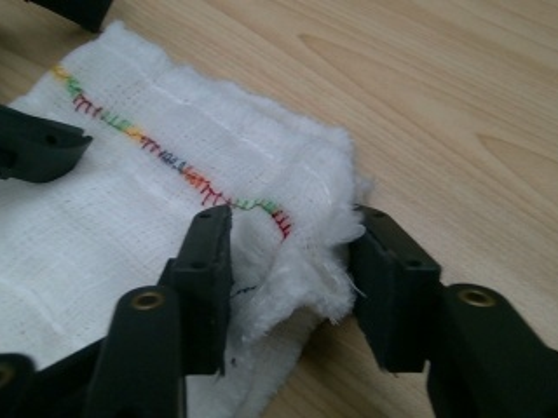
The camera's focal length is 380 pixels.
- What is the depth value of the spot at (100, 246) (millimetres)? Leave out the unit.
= 92
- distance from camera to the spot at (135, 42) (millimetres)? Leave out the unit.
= 119
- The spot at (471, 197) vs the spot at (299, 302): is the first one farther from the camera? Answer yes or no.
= Yes
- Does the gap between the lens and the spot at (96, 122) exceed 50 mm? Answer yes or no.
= Yes
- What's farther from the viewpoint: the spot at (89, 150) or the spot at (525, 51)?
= spot at (525, 51)
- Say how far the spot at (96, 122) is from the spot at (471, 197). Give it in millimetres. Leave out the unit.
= 118
